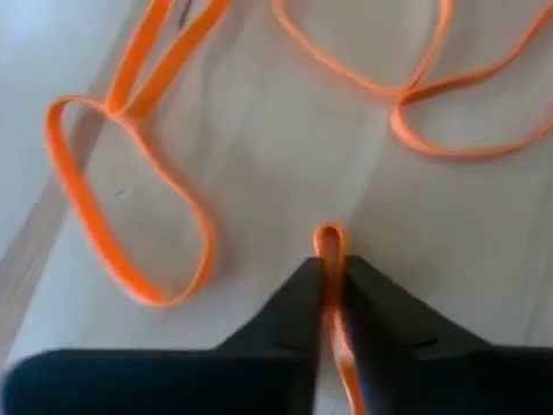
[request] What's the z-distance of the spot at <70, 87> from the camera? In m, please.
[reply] 0.13
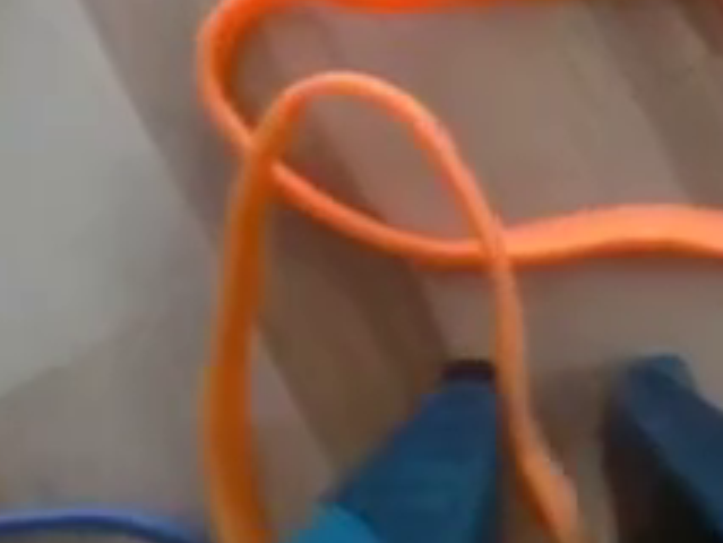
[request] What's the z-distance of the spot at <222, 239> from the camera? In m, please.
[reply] 0.11
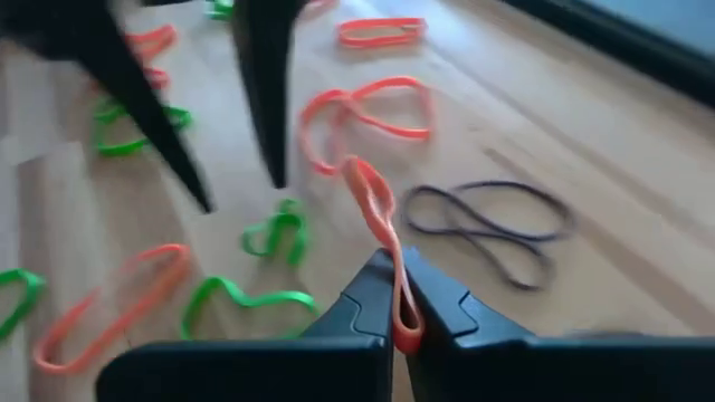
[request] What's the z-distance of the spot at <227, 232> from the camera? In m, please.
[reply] 0.21
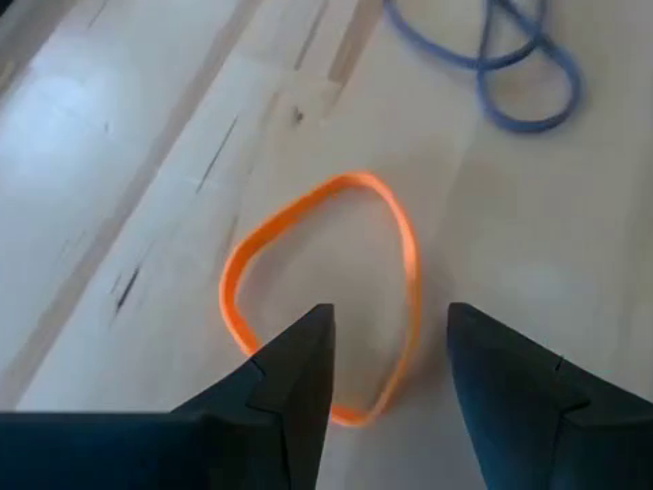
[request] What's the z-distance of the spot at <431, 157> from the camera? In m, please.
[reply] 0.13
